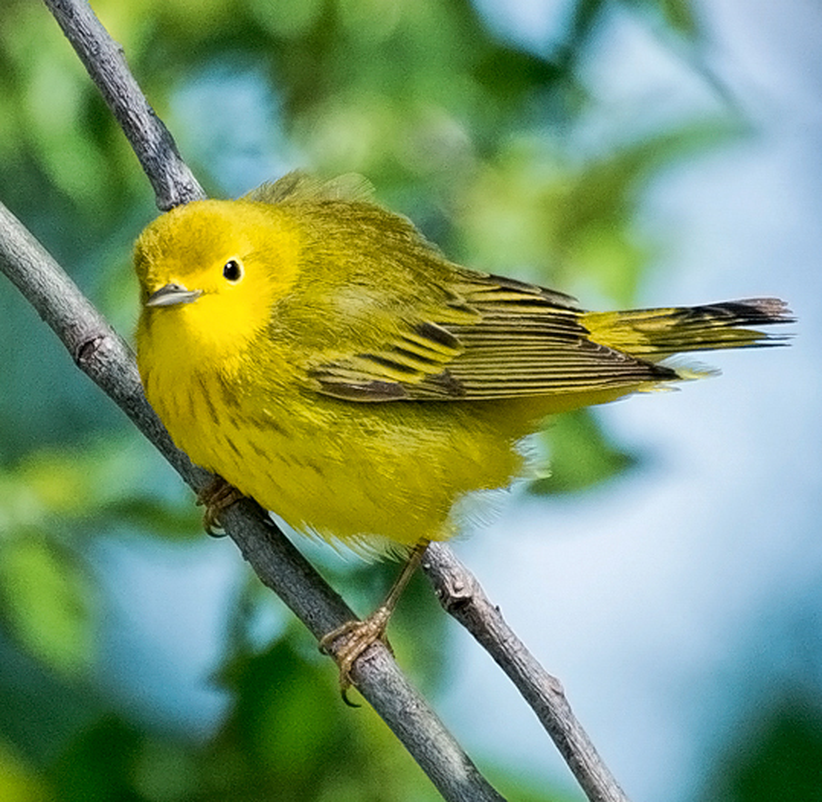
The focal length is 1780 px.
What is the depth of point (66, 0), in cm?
28.5
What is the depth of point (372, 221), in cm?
31.1
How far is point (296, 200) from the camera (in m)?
0.314
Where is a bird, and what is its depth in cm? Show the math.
Pixel: (377, 365)
Edges: (139, 346), (780, 342)
Size in pixels = sqrt((780 - 139)^2 + (346 - 342)^2) = 641 px
Actual size ≈ 10.5 cm
Depth = focal length * actual size / size in pixels = 1780 * 10.5 / 641 = 29.2 cm
